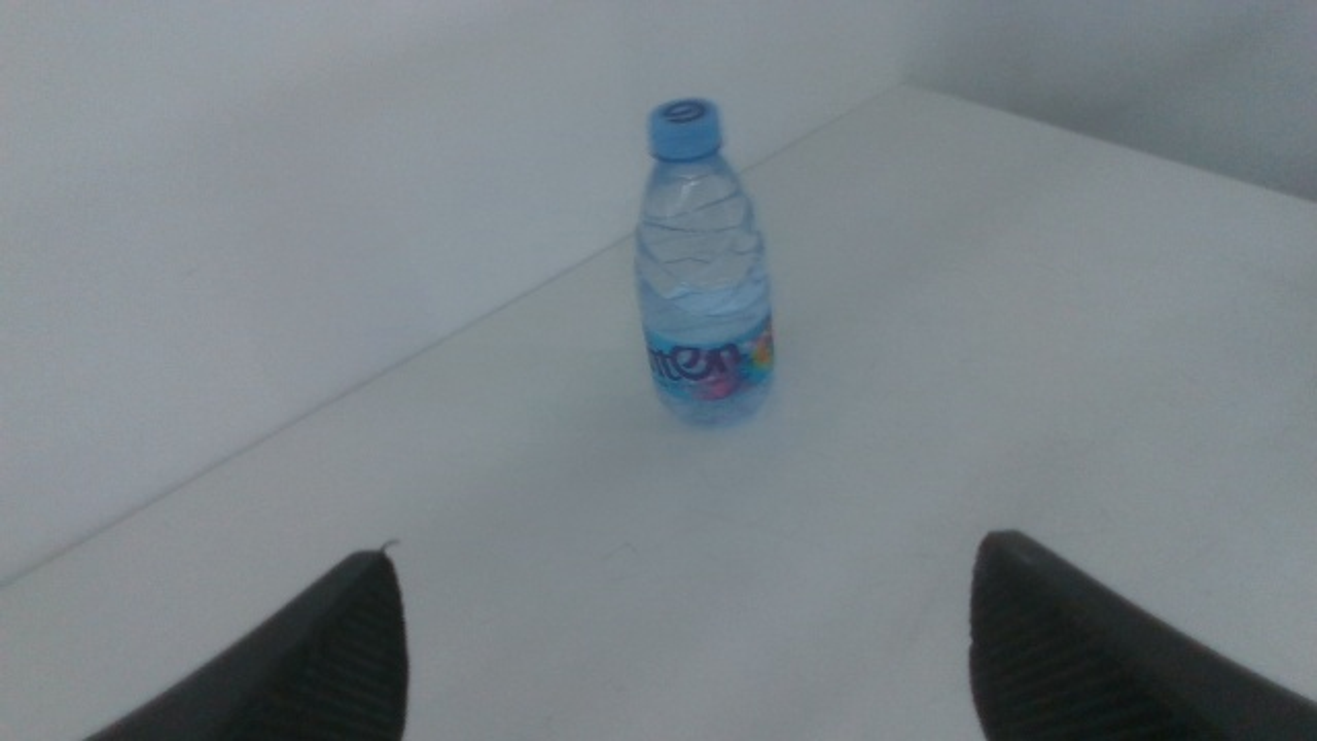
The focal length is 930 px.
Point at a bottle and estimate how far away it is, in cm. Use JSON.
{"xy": [702, 268], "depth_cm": 42.1}
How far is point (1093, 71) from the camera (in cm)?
77.7
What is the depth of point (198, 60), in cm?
43.1
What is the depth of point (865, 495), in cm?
44.6
